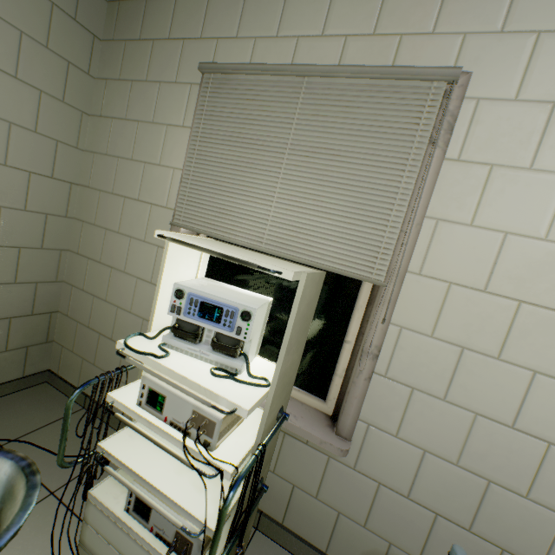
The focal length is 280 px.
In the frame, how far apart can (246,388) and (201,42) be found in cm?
191

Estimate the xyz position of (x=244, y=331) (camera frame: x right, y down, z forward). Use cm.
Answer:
(-12, 19, 96)

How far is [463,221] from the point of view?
1.17 metres

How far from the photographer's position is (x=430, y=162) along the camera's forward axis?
116 cm

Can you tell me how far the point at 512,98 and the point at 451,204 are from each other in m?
0.44

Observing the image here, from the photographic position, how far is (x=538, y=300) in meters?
1.08

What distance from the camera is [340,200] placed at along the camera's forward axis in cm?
131

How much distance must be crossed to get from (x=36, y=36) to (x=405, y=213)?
2322 millimetres

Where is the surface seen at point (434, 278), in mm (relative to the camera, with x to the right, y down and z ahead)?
(688, 6, 1213)

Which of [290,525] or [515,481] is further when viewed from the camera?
[290,525]

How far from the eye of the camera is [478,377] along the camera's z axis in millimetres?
1163

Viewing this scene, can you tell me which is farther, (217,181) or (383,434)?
(217,181)

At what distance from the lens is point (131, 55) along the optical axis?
1836 mm

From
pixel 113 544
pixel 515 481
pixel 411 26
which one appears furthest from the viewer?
pixel 411 26

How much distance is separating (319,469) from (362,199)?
4.50ft

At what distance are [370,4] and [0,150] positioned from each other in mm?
2153

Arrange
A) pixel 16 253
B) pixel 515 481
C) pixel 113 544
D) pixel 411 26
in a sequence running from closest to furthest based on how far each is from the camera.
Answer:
pixel 113 544 → pixel 515 481 → pixel 411 26 → pixel 16 253

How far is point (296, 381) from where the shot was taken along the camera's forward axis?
1.60 meters

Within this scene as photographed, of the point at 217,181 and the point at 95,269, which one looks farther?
the point at 95,269

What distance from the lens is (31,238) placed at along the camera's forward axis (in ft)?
6.23

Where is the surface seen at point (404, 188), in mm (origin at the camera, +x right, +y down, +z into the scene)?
(554, -388, 1210)

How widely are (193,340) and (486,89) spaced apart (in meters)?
1.53

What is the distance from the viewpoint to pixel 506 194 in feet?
3.64
